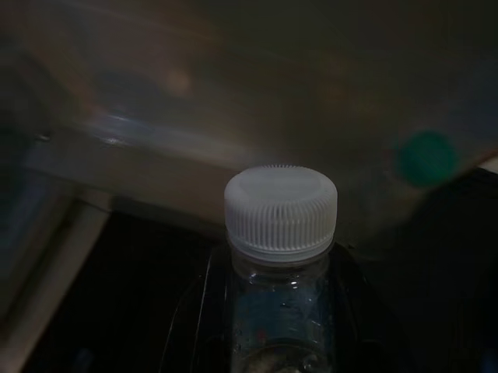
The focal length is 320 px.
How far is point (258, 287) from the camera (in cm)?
7.5
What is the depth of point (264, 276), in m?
0.07
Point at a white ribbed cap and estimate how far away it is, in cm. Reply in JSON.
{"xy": [281, 207], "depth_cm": 6.8}
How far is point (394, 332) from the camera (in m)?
0.06
